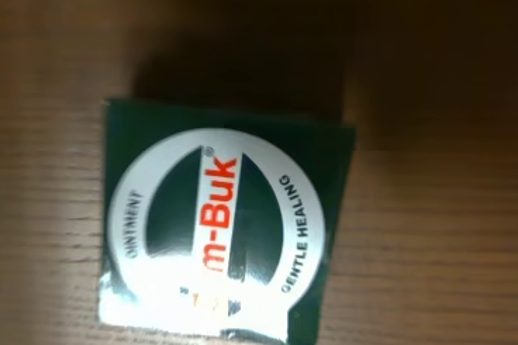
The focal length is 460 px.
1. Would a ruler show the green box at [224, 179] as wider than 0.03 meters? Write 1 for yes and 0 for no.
1
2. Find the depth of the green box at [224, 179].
4 inches.
